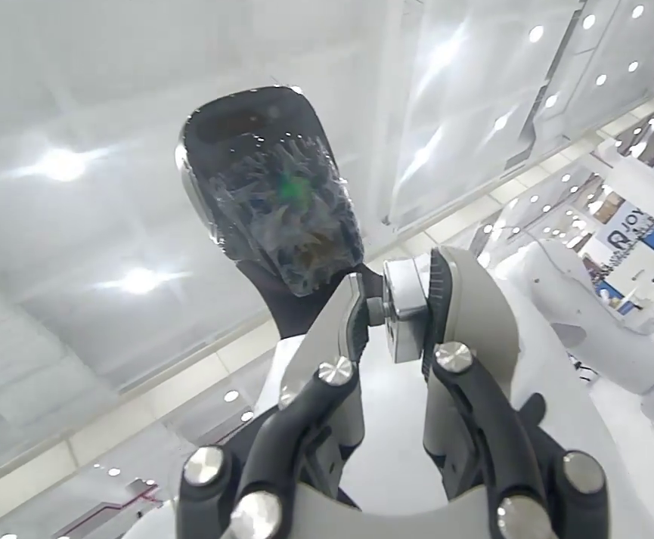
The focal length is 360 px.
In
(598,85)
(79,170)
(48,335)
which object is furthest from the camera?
(598,85)

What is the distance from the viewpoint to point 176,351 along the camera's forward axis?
522.2 cm

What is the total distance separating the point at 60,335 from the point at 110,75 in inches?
113.30

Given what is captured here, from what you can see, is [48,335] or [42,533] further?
[42,533]

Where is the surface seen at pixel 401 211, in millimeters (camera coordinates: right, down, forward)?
(1225, -907, 5549)

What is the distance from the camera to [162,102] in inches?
136.91

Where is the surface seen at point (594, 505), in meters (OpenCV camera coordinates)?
(0.047, 0.042, 0.055)

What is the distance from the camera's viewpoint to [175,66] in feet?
11.00

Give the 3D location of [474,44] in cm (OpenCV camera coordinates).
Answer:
(181.1, -275.5, 419.1)

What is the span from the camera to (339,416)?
0.274 feet

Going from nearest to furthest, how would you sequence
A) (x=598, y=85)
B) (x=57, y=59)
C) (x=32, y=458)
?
(x=57, y=59) → (x=32, y=458) → (x=598, y=85)

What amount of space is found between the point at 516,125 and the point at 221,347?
554.6cm

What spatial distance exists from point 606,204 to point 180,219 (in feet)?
19.94

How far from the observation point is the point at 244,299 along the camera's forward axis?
5.16 metres

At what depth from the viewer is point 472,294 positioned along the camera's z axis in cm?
10.1

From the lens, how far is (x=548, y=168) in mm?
5716

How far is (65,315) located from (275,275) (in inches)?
189.33

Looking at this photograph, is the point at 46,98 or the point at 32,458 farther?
the point at 32,458

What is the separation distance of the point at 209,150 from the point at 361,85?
13.874 ft

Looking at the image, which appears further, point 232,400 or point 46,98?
point 232,400

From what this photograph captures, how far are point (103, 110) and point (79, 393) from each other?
11.266 feet

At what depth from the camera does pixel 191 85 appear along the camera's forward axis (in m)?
3.48

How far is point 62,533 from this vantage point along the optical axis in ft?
16.64
